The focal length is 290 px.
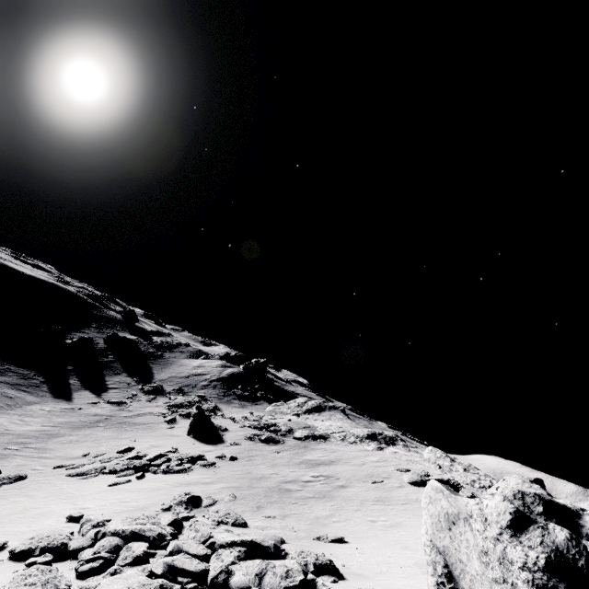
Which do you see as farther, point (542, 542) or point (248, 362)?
point (248, 362)

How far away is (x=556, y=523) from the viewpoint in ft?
22.7

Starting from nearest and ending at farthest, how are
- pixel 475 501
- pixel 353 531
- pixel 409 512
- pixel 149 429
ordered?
pixel 475 501
pixel 353 531
pixel 409 512
pixel 149 429

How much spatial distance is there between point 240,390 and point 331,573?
3543 centimetres

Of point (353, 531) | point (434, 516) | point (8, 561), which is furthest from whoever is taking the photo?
point (353, 531)

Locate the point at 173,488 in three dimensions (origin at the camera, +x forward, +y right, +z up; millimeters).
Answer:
(13562, -5573, -8922)

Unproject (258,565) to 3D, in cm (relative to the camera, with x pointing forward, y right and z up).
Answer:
(591, -73, -544)

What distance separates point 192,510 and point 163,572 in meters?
5.87

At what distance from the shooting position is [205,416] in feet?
85.0

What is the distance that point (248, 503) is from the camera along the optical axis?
39.4ft

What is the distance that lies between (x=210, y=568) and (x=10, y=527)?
8.33 m

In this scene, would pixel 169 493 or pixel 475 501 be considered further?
pixel 169 493

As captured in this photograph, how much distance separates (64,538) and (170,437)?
55.7 ft

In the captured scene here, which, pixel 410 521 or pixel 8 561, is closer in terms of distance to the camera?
pixel 8 561

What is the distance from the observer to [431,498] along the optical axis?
18.2 ft

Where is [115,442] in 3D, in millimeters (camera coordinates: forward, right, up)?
(22312, -13562, -11191)

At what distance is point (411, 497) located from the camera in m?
14.5

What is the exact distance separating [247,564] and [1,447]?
70.2 ft

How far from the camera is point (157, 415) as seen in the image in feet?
96.9

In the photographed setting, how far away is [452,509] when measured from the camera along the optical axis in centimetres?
516

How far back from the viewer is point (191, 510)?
11094 mm

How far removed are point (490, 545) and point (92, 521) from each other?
10.8m

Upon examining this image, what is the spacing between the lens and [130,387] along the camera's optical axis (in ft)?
120
